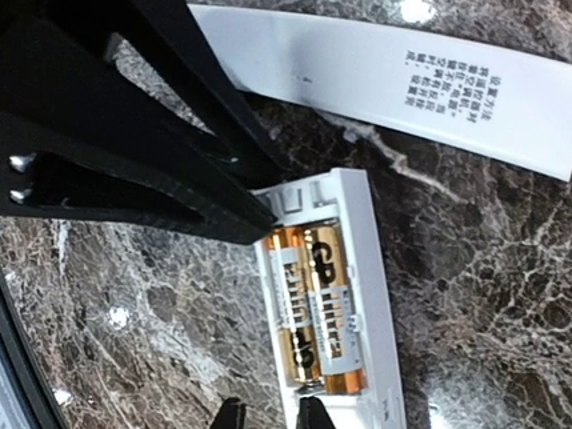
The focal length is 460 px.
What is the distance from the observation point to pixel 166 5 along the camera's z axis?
0.307 ft

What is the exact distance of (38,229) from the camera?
23.0 centimetres

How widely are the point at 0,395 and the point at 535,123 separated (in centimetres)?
36.0

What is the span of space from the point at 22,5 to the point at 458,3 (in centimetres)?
10.9

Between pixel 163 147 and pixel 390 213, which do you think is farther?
pixel 390 213

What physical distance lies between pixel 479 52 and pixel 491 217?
43 millimetres

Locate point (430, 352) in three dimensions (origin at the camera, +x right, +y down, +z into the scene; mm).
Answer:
(41, 40, 123)

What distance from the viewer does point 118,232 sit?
0.628 feet

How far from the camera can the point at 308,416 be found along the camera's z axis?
0.081m

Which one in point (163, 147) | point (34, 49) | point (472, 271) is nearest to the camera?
point (34, 49)

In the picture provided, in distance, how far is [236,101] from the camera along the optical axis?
10.9 centimetres

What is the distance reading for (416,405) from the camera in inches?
4.93

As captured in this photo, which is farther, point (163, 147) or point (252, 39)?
point (252, 39)

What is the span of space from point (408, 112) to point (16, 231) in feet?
0.785

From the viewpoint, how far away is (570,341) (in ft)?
0.335

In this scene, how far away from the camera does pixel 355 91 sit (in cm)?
12.5

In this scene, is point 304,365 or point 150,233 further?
point 150,233

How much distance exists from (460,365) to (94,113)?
4.41 inches

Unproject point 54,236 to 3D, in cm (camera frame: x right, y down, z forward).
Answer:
(-12.3, 1.3, 22.1)

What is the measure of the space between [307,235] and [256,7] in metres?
0.085

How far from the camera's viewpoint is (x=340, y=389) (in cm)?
11.0

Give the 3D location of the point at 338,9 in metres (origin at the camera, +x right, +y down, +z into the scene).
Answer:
(0.017, -0.063, 0.132)

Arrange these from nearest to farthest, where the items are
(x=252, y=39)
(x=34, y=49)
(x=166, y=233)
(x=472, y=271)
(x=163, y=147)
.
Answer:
1. (x=34, y=49)
2. (x=163, y=147)
3. (x=472, y=271)
4. (x=252, y=39)
5. (x=166, y=233)
